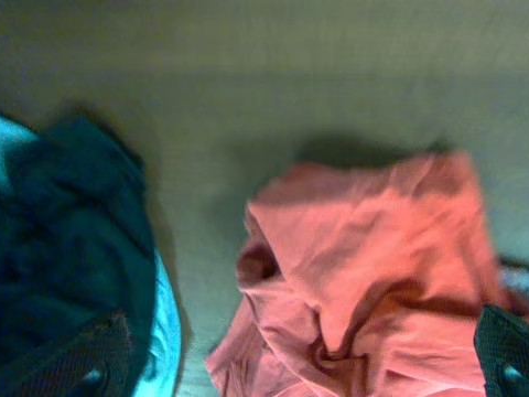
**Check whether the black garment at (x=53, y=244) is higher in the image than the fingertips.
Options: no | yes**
yes

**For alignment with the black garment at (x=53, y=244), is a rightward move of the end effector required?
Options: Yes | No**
No

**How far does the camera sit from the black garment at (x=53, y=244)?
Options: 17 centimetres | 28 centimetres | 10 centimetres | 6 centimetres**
28 centimetres

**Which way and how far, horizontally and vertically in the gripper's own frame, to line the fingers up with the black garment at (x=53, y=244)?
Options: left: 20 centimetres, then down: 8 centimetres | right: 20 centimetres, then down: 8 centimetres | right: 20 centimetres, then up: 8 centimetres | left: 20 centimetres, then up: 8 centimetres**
left: 20 centimetres, then down: 8 centimetres

